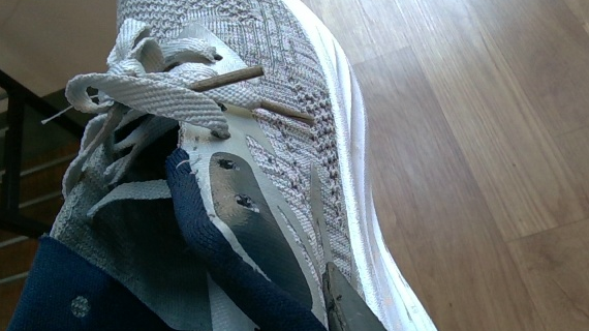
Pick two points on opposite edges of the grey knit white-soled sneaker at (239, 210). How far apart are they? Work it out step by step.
Real span ~ 9.6 cm
Edges: (90, 264), (365, 166)
Apparent span = sqrt((365 - 90)**2 + (264 - 166)**2) = 292 px
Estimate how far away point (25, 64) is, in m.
0.499
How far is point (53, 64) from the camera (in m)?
0.508
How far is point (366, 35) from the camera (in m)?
0.666
